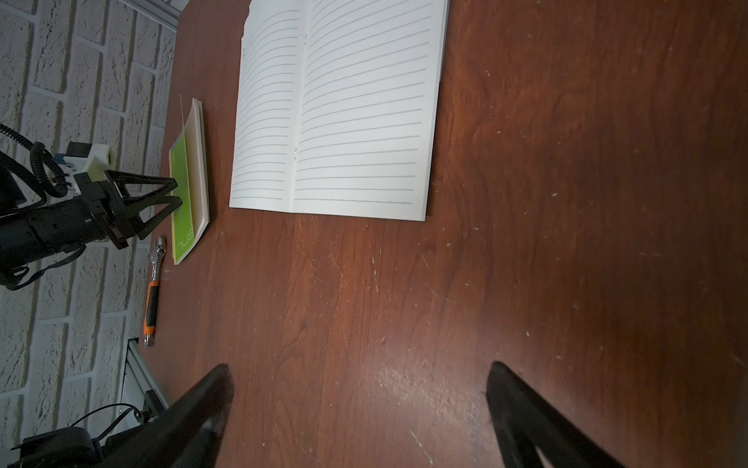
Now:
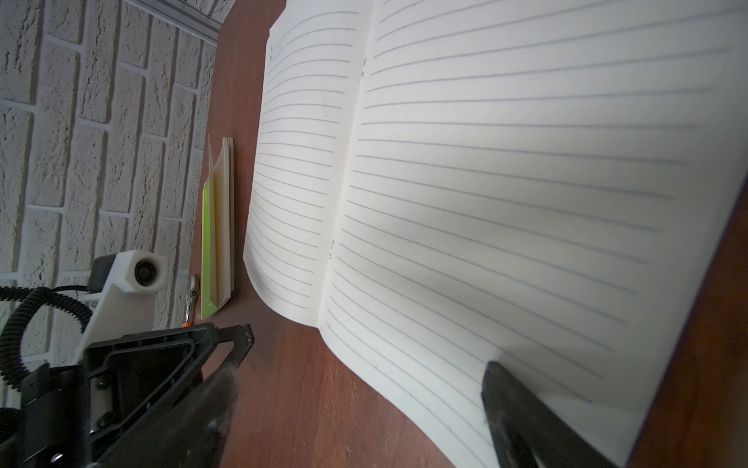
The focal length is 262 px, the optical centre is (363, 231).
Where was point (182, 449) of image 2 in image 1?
on the gripper
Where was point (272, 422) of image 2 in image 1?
[253, 294]
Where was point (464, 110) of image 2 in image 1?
[370, 28]
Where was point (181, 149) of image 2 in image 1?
[140, 125]
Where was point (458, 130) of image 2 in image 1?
[368, 39]
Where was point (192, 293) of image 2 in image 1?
[158, 252]
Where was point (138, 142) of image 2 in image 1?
[95, 115]
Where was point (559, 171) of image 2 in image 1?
[409, 45]
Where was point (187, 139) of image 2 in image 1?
[146, 116]
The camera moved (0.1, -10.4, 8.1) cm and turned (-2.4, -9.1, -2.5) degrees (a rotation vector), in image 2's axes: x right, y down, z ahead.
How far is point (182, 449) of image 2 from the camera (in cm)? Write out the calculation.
In image 1: it moves with the camera, so can't triangulate
Depth by eye ≈ 6.8 cm
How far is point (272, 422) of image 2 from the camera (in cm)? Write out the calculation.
In image 1: (253, 294)
Lens distortion: small, but non-square pixels can throw off triangulation
Depth by eye ≈ 22.1 cm
